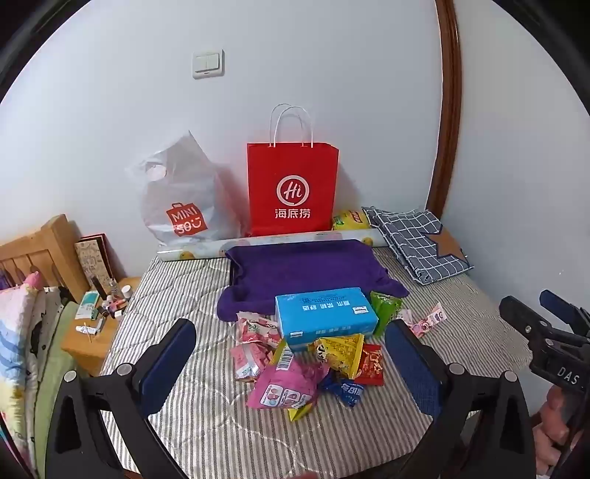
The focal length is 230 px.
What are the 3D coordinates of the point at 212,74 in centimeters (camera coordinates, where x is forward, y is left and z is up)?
(45.1, 21.7, 50.6)

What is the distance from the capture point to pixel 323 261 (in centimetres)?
56.3

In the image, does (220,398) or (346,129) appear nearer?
(220,398)

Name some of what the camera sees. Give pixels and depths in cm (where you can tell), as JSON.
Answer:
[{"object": "red packet", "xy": [370, 364], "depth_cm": 30.1}, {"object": "clear Miniso plastic bag", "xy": [183, 199]}, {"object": "blue box", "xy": [325, 314], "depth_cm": 34.9}, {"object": "green packet", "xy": [384, 308], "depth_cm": 36.2}, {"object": "wooden bedside table", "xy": [92, 348]}, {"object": "folded blue checked cloth", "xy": [417, 243], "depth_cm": 59.6}]

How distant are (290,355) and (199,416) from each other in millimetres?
167

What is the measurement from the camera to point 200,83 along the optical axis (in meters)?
0.46

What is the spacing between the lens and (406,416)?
9.62 inches

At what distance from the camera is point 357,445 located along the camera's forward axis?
21.6 centimetres

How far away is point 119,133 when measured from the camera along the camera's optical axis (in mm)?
472

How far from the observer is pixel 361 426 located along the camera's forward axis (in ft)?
0.79

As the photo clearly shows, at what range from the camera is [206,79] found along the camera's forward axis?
0.46 meters

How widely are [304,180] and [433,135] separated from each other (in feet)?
1.86

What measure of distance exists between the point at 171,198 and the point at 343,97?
56.1cm

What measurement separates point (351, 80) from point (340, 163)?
283mm

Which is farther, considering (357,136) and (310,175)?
(357,136)

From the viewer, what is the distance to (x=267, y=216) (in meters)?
0.60

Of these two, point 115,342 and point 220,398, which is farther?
point 115,342

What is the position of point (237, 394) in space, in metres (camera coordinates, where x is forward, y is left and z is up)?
(0.284, 0.079, -0.204)
